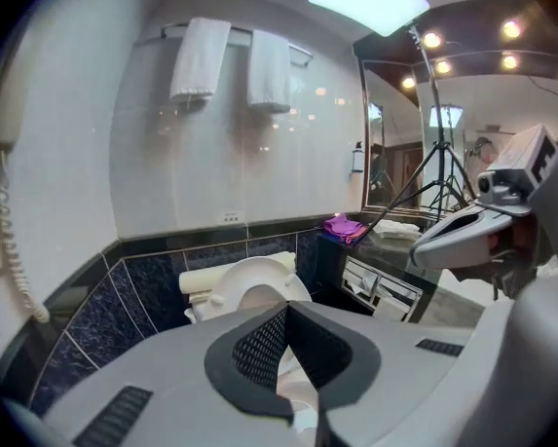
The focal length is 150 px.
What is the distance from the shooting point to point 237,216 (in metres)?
0.523

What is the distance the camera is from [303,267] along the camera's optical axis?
721 millimetres

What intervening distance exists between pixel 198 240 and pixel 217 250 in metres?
0.080

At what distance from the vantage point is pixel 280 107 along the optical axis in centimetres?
40.5

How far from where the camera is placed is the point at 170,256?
444 mm

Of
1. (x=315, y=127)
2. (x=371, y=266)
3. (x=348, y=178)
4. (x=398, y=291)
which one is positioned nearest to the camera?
(x=398, y=291)

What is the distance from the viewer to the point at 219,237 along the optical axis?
0.508m

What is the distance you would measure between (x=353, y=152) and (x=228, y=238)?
73.9cm

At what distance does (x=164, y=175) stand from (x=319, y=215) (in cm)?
64.4

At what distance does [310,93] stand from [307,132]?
20.2cm

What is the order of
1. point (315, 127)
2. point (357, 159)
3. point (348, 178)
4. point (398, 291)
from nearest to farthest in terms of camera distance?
point (398, 291) → point (315, 127) → point (357, 159) → point (348, 178)

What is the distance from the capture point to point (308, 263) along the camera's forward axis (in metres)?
0.730

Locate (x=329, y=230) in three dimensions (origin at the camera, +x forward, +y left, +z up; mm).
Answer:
(674, -240, -32)

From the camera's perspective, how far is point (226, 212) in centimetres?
50.3

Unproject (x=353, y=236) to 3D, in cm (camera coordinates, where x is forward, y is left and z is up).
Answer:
(60.1, -33.0, -5.5)

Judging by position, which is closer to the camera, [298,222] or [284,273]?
[284,273]

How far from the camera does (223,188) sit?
48.0 cm

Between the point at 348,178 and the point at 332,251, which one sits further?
the point at 348,178

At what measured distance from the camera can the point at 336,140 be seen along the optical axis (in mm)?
642

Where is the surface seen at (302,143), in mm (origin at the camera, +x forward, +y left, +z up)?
(569, -95, 335)

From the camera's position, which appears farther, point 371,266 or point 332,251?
point 332,251

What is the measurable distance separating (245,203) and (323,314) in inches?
19.18

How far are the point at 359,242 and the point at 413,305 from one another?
1.069ft
